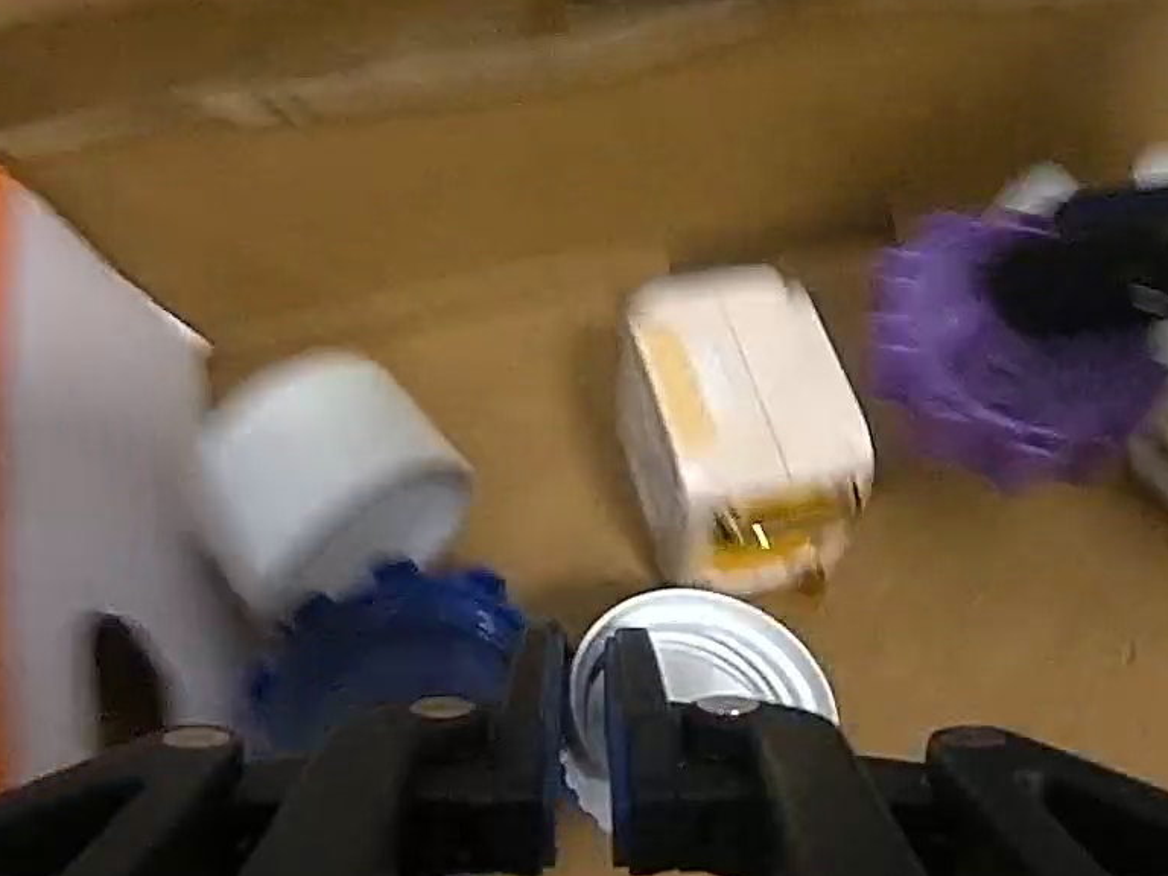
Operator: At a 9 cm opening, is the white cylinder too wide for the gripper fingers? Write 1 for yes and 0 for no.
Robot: 0
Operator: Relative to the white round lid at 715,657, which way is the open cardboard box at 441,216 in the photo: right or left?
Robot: Left.
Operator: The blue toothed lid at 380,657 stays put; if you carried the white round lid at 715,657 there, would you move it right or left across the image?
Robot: Left.
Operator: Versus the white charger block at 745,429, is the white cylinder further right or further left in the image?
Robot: Left.
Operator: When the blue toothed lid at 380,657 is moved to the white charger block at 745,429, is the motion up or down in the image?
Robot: Up.
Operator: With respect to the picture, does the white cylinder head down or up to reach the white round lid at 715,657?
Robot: Down.
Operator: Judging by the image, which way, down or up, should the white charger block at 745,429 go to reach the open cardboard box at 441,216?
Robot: Up.
